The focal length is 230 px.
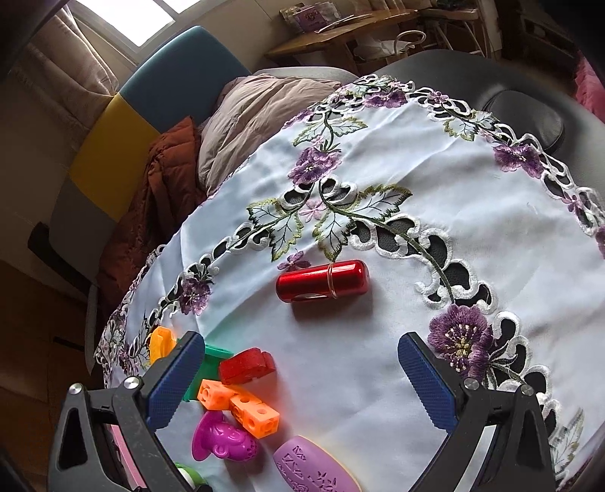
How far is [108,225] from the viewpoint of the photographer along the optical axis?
67.4cm

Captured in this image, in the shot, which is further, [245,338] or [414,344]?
[245,338]

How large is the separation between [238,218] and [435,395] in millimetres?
265

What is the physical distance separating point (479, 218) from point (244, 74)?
33.03 inches

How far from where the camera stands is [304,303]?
0.19 meters

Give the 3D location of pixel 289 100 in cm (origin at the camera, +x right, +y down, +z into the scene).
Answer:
(-2.2, -30.7, 35.6)

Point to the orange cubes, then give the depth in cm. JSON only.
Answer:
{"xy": [238, 407], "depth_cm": 14.9}

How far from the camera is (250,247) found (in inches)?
9.51

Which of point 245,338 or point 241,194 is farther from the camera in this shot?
point 241,194

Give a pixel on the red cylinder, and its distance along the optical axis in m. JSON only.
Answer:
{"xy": [323, 282], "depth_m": 0.162}

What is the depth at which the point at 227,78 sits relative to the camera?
57.4 centimetres

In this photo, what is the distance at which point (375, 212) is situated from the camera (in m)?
0.19

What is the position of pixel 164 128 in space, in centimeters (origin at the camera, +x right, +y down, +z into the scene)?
(-46.5, -46.6, 58.8)

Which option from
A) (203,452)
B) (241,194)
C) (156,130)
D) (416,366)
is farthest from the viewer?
(156,130)

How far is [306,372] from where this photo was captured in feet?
0.54

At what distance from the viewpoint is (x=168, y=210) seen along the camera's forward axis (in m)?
0.49

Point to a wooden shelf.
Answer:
(340, 34)

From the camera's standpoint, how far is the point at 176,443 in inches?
7.26

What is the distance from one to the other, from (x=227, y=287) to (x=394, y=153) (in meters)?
0.22

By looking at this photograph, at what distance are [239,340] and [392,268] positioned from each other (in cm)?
14.8
